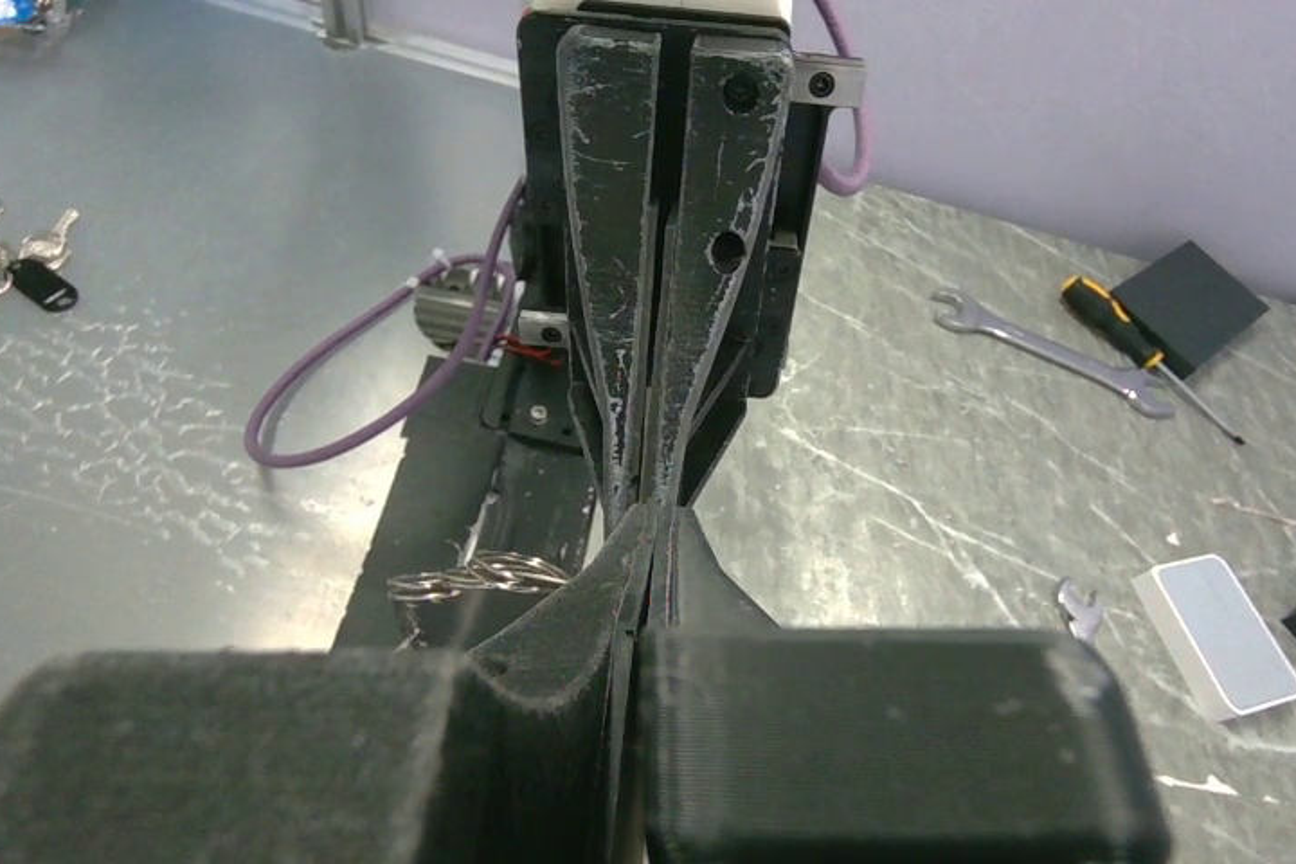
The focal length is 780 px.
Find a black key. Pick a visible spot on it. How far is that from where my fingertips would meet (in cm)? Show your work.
Where the fingertips would meet: at (664, 526), depth ≈ 14.9 cm
Black key: at (42, 287), depth ≈ 47.6 cm
Ahead = object depth − fingertip depth = 47.6 − 14.9 = 32.7 cm
Right of the fingertips ≈ -39.6 cm
Down from the fingertips ≈ -10.6 cm
Distance = √(ahead² + right² + down²) = √(32.7² + (-39.6)² + (-10.6)²) = 52.4 cm
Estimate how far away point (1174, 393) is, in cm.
67.7
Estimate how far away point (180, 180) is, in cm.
55.1
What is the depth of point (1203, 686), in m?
0.513
